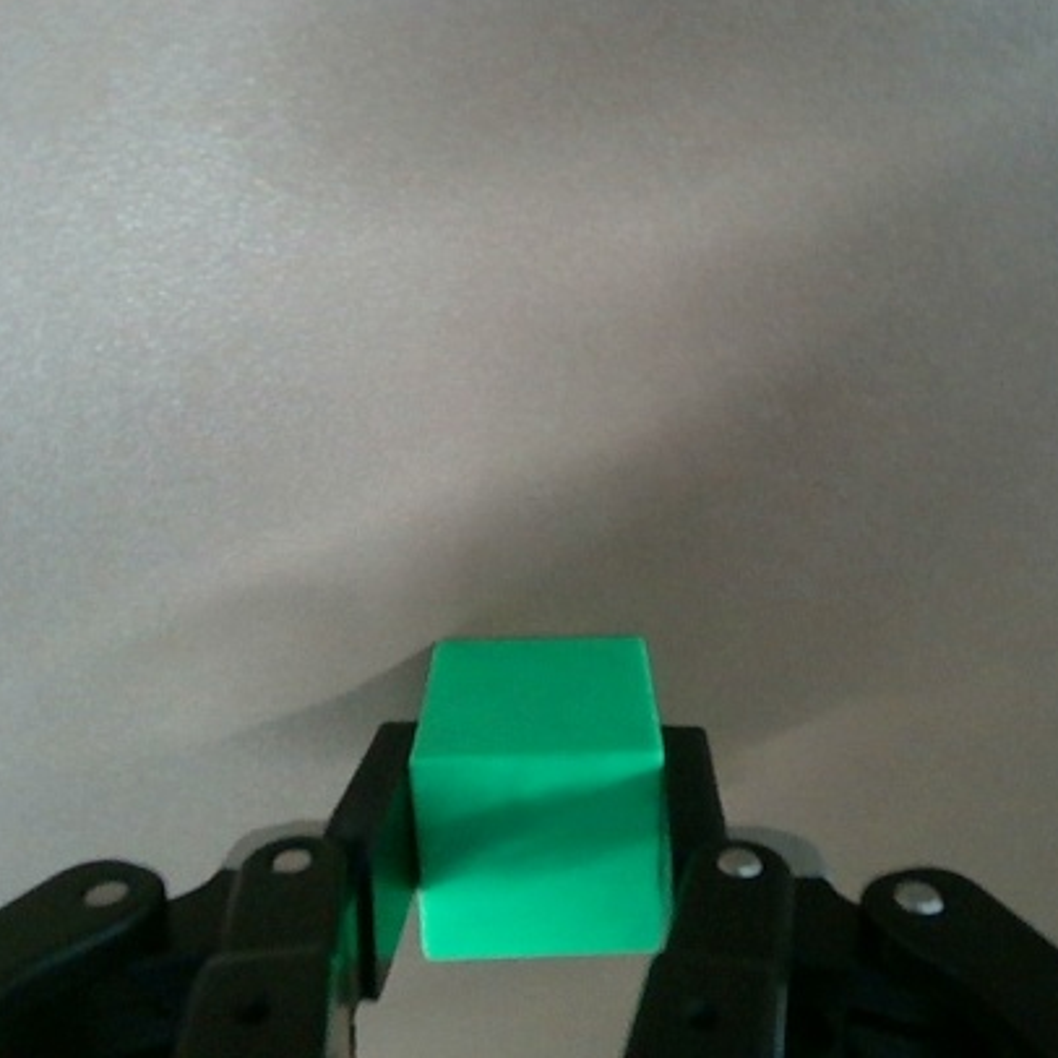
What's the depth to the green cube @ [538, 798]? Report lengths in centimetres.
Close to 13.9 centimetres.
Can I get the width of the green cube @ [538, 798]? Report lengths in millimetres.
Approximately 34 millimetres.
